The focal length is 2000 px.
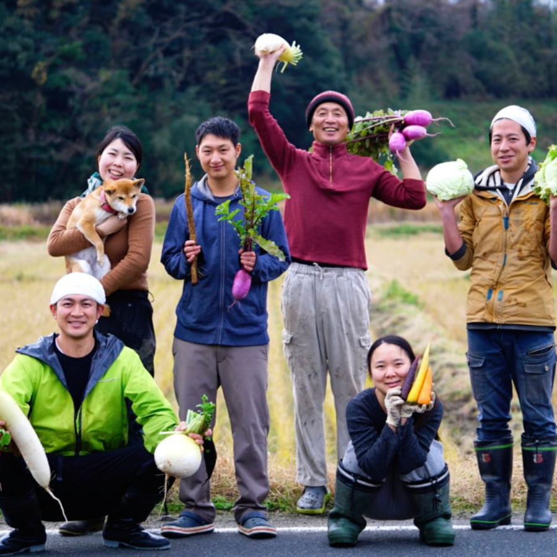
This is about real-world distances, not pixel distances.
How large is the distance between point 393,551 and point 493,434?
1344mm

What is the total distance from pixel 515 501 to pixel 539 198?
1.97m

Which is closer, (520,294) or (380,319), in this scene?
(520,294)

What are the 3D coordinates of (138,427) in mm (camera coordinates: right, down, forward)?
(-742, 791, 10617)

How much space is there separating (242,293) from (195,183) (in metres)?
1.18

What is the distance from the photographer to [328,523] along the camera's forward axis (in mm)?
10687

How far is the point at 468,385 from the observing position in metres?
23.6

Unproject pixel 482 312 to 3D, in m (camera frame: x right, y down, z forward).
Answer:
(1.16, 0.19, 11.32)

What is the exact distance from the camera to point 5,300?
36.8 metres

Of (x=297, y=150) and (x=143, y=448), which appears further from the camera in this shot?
(x=297, y=150)

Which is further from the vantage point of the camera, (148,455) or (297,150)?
(297,150)

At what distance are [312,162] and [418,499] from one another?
2714 millimetres

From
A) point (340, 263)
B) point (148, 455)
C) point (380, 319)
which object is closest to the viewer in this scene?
point (148, 455)

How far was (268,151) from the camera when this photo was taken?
40.4ft

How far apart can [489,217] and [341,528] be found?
2.15 m

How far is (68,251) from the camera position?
11.8 metres

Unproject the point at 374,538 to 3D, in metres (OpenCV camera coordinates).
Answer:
(0.52, 1.41, 10.79)

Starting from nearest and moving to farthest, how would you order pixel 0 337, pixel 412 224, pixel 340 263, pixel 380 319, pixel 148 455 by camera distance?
1. pixel 148 455
2. pixel 340 263
3. pixel 0 337
4. pixel 380 319
5. pixel 412 224

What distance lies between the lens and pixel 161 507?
12.0m

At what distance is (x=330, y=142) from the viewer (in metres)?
12.3

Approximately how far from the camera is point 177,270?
11414 mm

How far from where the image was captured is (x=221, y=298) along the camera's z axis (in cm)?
1132

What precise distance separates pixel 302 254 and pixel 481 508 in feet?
6.12
